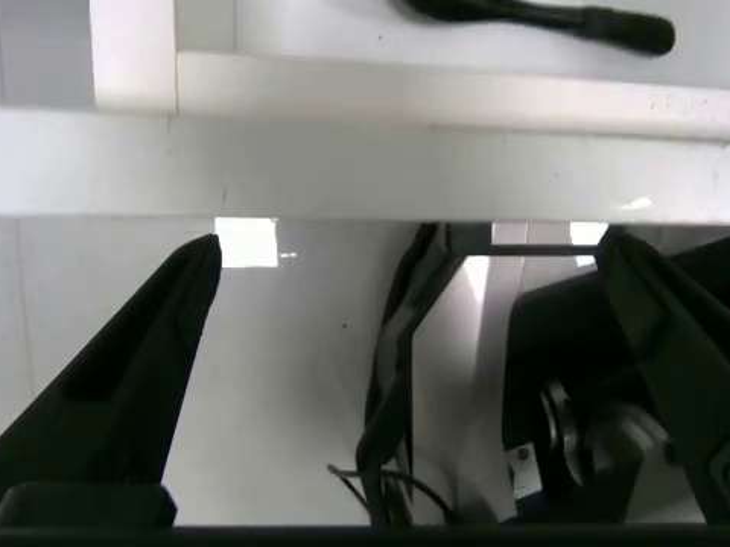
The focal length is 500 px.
Input: Which would the camera see as farther away: pixel (599, 407) or pixel (297, 248)?
Output: Pixel (297, 248).
Input: Who's farther from the camera here, pixel (339, 406) or pixel (403, 438)?
Output: Pixel (339, 406).
Input: I need to know if pixel (133, 231) is closer than 120 cm to the camera. Return a boolean.
Output: True
Input: What's the depth to pixel (315, 284), in cm?
Output: 63.8 cm.
Input: I want to know how far pixel (429, 353) is from the camera. (Unit: cm)
Output: 41.0 cm.
Input: Between pixel (133, 231) and pixel (297, 248), how far is it, in cm?
Output: 20.0 cm.
